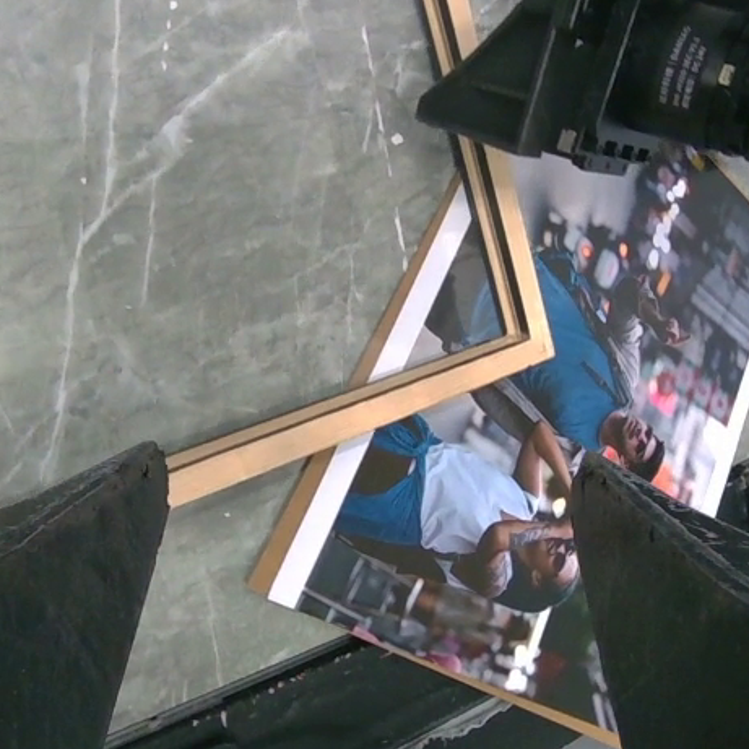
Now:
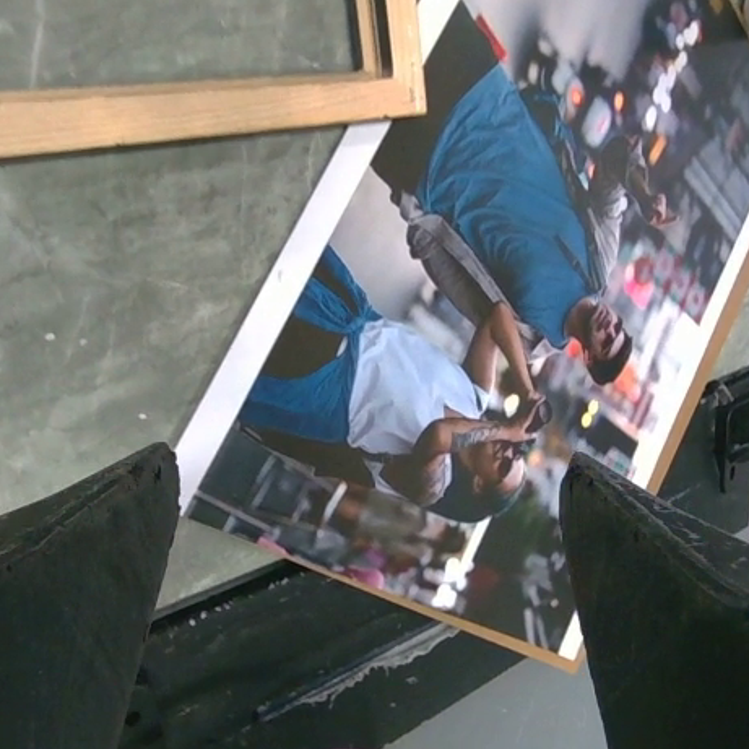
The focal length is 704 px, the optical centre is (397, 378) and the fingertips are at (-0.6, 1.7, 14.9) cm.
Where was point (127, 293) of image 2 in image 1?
[216, 418]
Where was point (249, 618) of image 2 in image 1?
[319, 688]
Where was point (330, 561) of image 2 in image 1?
[414, 647]
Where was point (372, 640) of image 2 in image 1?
[430, 713]
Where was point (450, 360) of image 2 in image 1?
[501, 472]
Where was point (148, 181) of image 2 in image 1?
[228, 332]
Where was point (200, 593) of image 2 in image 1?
[276, 664]
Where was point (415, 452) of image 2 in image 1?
[478, 551]
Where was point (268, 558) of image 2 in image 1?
[335, 634]
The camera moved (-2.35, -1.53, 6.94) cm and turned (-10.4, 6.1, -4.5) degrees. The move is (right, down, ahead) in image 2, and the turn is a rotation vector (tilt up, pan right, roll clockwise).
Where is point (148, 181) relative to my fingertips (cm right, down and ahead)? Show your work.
Match in image 1: (228, 332)
Lens distortion: small
Without the rotation = (228, 332) rotated by (10.4, -6.1, 4.5) degrees = (149, 180)
Disparity in x = 149 − 148 = 1 px, too small to triangulate
Depth ≈ 25.2 cm
Right of the camera = (x − centre x) × depth / focal length = (148 − 397) × 25.2 / 704 = -8.9 cm
Down from the camera = (y − centre y) × depth / focal length = (181 − 378) × 25.2 / 704 = -7.1 cm
From the fingertips = (right, down, depth) − fingertips = (-8.9, -7.1, 25.2) − (-0.6, 1.7, 14.9) = (-8.3, -8.8, 10.3) cm
Between the fingers? no
